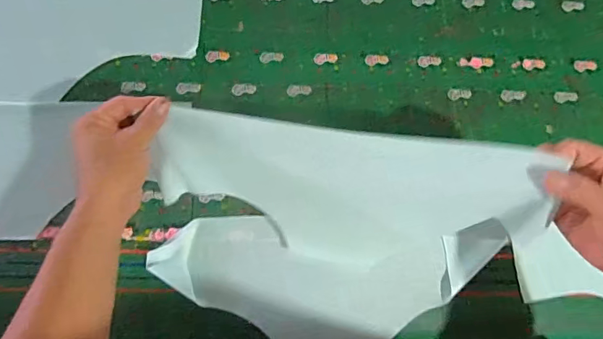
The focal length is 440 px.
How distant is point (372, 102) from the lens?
62.5 centimetres

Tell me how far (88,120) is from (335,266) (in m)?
0.329

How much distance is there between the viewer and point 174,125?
0.468 meters

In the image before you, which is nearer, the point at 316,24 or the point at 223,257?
the point at 223,257

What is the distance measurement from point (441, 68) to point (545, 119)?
6.36 inches

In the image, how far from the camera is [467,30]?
2.205 ft

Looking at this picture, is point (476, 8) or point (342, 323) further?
point (476, 8)

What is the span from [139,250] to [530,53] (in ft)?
2.018

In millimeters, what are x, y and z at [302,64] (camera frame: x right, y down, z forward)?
(0, -149, 626)

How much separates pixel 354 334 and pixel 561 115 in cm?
42.5

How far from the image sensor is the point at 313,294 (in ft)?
1.777

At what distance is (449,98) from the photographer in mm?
638

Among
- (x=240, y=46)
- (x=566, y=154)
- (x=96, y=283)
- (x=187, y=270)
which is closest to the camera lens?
(x=96, y=283)

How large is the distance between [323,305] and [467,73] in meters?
0.387

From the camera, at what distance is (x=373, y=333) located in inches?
21.25

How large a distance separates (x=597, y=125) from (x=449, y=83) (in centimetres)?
21.3

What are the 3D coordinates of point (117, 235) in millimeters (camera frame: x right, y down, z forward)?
(-182, 65, 421)

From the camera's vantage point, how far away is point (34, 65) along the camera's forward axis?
29.81 inches

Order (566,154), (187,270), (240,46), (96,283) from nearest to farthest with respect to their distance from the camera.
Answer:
(96,283)
(566,154)
(187,270)
(240,46)

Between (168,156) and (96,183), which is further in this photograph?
(168,156)

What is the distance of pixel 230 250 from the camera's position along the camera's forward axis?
53.9 cm

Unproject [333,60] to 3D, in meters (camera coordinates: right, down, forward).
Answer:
(0.044, -0.153, 0.628)

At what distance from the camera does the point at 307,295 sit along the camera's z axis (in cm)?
54.1
